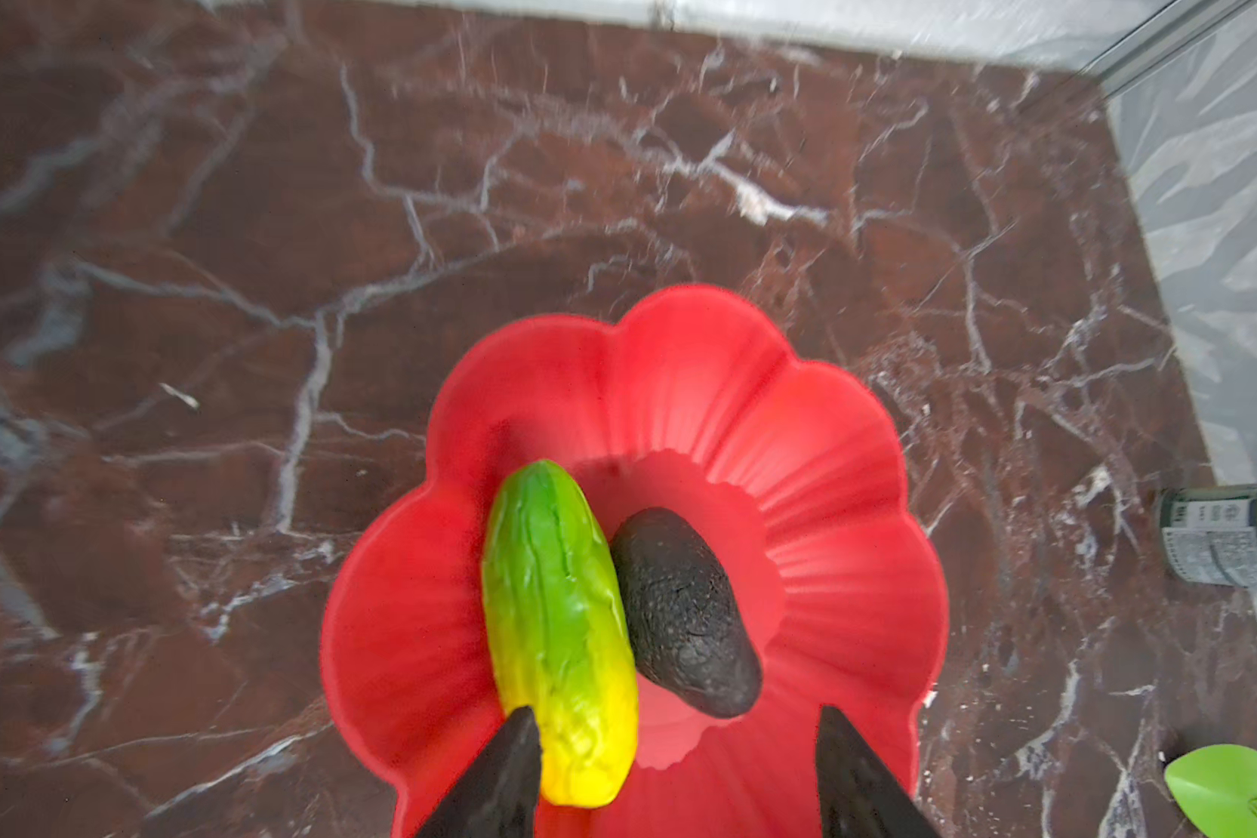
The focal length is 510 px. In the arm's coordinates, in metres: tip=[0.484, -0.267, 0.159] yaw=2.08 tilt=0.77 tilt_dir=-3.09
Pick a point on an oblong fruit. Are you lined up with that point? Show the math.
Oblong fruit: pixel (561, 651)
Spot straight below the gripper: (567, 657)
Gap right in the picture ≈ -0.003 m
Gap up in the picture ≈ 0.001 m
Picture right, in the arm's axes = (cos(yaw), sin(yaw)) = (cos(2.08), sin(2.08)) = (-0.487, 0.873)
Picture up, in the arm's axes = (-sin(yaw), cos(yaw)) = (-0.873, -0.487)
Move = gap right × picture right + gap up × picture up = -0.003 × (-0.487, 0.873) + 0.001 × (-0.873, -0.487) = (0.001, -0.003) m
Target = tip + move = (0.484, -0.267) + (0.001, -0.003) = (0.485, -0.270) m
Distance to move = √(0.001² + (-0.003)²) = 0.003 m
Lined up (within 0.02 m)? 0.003 < 0.02, so yes
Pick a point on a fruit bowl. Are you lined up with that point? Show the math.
Fruit bowl: pixel (676, 406)
Spot straight below the gripper: (567, 657)
Gap right in the picture ≈ 0.054 m
Gap up in the picture ≈ 0.098 m
Picture right, in the arm's axes = (cos(yaw), sin(yaw)) = (cos(2.08), sin(2.08)) = (-0.487, 0.873)
Picture up, in the arm's axes = (-sin(yaw), cos(yaw)) = (-0.873, -0.487)
Move = gap right × picture right + gap up × picture up = 0.054 × (-0.487, 0.873) + 0.098 × (-0.873, -0.487) = (-0.112, -0.001) m
Target = tip + move = (0.484, -0.267) + (-0.112, -0.001) = (0.372, -0.268) m
Distance to move = √((-0.112)² + (-0.001)²) = 0.112 m
Lined up (within 0.02 m)? 0.112 ≥ 0.02, so no
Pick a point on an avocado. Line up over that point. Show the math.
Avocado: pixel (691, 645)
Spot straight below the gripper: (567, 657)
Gap right in the picture ≈ 0.049 m
Gap up in the picture ≈ 0.000 m
Picture right, in the arm's axes = (cos(yaw), sin(yaw)) = (cos(2.08), sin(2.08)) = (-0.487, 0.873)
Picture up, in the arm's axes = (-sin(yaw), cos(yaw)) = (-0.873, -0.487)
Move = gap right × picture right + gap up × picture up = 0.049 × (-0.487, 0.873) + 0.000 × (-0.873, -0.487) = (-0.024, 0.043) m
Target = tip + move = (0.484, -0.267) + (-0.024, 0.043) = (0.460, -0.224) m
Distance to move = √((-0.024)² + 0.043²) = 0.049 m
Lined up already (within 0.02 m)? 0.049 ≥ 0.02, so no
